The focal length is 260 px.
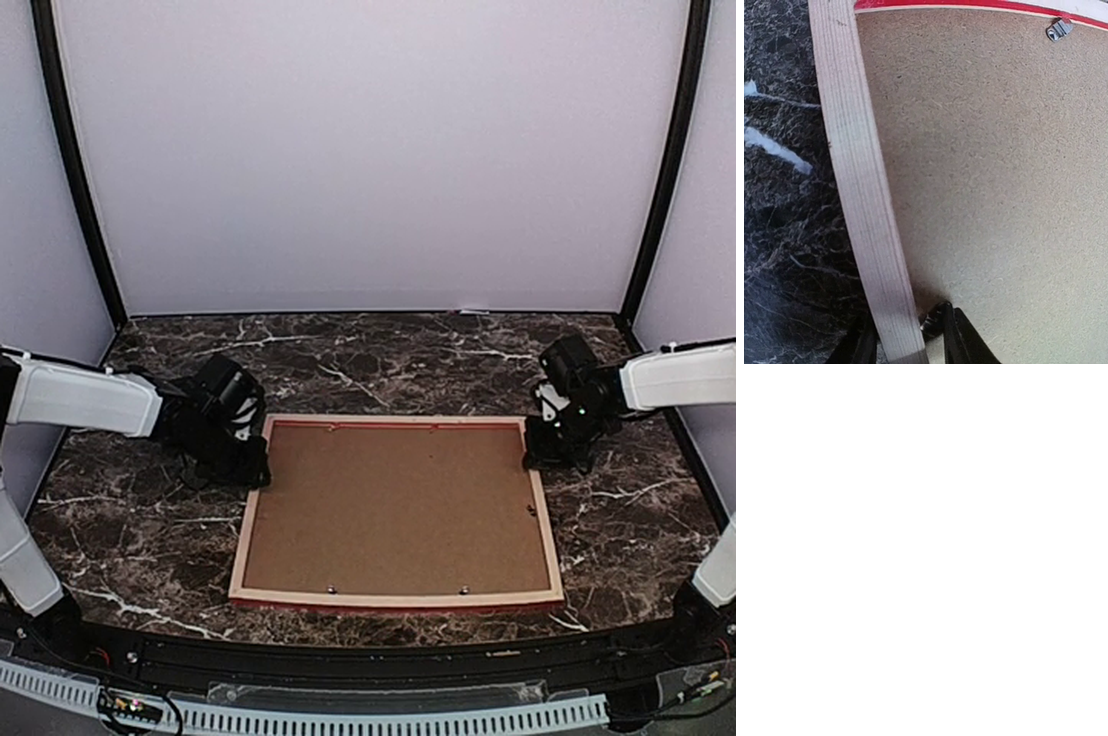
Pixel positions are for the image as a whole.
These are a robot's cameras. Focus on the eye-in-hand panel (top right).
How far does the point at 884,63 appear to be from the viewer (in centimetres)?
9.4

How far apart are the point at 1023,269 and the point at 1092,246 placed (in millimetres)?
52

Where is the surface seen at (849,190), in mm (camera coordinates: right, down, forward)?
(-24, 3, 79)

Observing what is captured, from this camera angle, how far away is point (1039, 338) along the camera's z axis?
0.398 ft

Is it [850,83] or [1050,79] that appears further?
[1050,79]

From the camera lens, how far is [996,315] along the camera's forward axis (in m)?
0.113

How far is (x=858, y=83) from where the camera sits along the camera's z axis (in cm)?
8.0

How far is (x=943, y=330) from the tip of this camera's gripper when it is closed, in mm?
20

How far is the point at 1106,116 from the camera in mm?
127

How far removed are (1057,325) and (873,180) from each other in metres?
0.135

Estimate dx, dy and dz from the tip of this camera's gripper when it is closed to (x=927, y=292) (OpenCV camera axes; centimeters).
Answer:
(0.7, -0.8, 1.0)

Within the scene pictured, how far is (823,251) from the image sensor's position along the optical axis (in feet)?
0.297

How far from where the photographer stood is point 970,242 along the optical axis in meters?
0.107

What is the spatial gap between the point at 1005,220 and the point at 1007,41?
0.276 ft

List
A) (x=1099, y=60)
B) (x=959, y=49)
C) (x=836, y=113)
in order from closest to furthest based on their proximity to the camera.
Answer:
(x=836, y=113) → (x=959, y=49) → (x=1099, y=60)

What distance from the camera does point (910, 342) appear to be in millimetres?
86

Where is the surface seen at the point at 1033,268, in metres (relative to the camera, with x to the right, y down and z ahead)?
(0.053, 0.042, 0.116)

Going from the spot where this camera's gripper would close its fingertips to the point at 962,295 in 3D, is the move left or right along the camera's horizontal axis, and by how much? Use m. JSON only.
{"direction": "right", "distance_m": 0.022}

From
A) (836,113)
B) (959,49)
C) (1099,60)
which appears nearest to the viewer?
(836,113)

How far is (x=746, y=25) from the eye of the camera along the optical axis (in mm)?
74

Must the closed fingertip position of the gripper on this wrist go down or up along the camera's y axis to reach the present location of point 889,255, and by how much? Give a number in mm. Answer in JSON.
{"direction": "up", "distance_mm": 30}

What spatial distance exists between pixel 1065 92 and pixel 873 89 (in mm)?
97

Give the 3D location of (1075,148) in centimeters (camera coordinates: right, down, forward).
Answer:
(7.9, -1.7, 12.1)

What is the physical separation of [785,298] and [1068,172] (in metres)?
0.142

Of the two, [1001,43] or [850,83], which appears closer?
[850,83]

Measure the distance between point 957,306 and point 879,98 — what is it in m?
0.093
